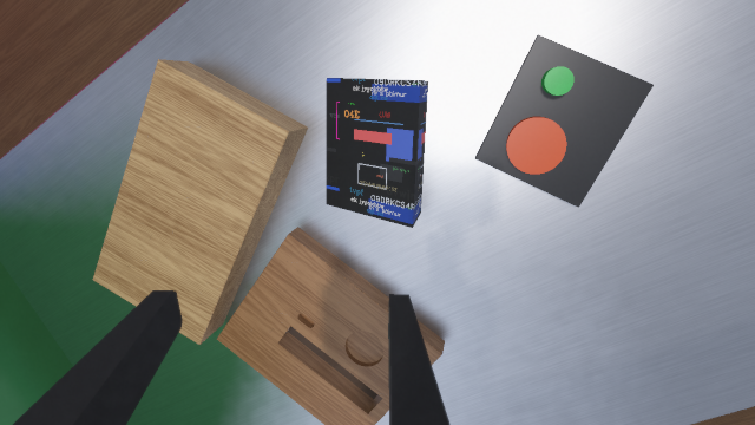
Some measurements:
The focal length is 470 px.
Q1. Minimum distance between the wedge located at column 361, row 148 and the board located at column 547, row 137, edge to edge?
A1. 4.2cm

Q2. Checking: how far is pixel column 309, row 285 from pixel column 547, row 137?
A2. 23.7cm

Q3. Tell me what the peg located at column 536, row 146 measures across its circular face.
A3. 4.2cm

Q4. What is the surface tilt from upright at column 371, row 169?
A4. 62 degrees

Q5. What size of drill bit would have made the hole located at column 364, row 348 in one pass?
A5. 3.6cm

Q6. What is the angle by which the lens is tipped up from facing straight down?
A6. 20 degrees

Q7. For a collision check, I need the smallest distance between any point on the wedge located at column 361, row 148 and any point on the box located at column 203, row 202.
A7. 1.6cm

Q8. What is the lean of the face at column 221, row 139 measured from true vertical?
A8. 90 degrees

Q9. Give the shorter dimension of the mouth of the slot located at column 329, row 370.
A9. 2.5cm

